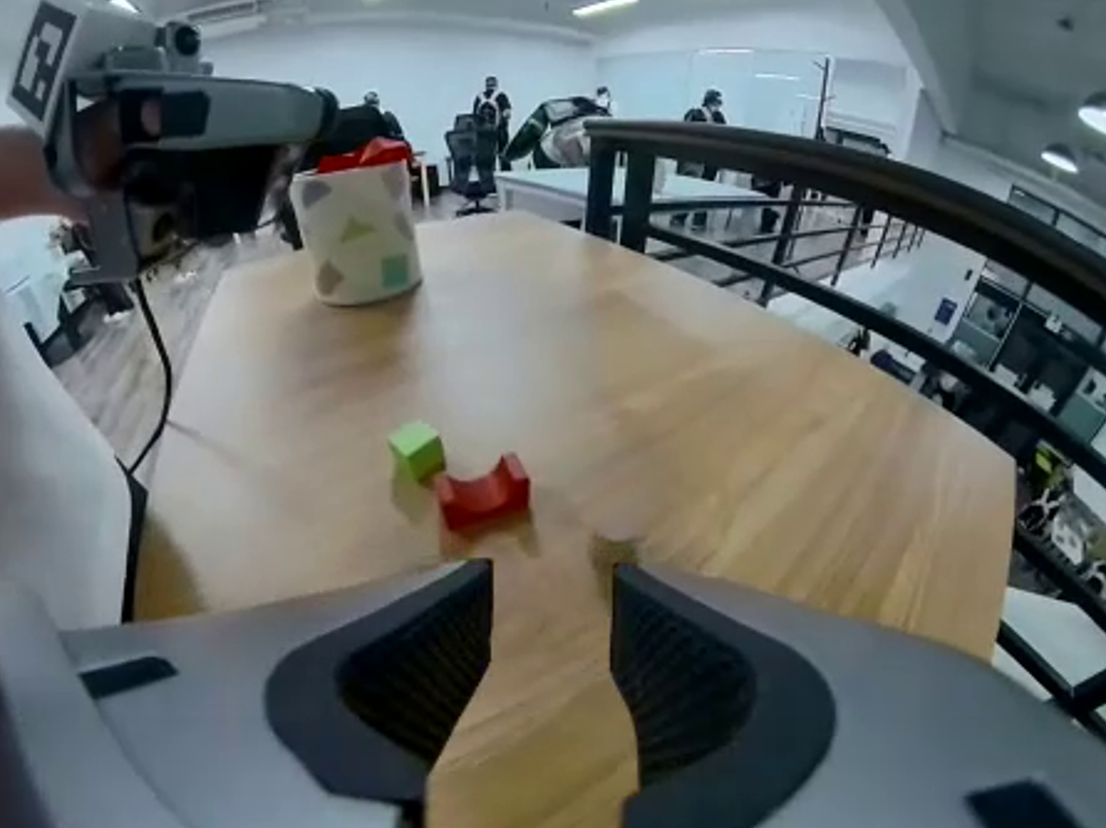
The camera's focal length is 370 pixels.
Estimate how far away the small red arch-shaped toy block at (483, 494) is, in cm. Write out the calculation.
Real size ≈ 6.2 cm
Edges: (439, 507), (530, 482)
Apparent size = √((530 - 439)² + (507 - 482)²) = 94 px
Depth = focal length × real size / apparent size = 370 × 6.2 / 94 = 24.4 cm
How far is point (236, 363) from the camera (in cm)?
39.9
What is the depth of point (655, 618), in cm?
8.2
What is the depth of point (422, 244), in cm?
76.4
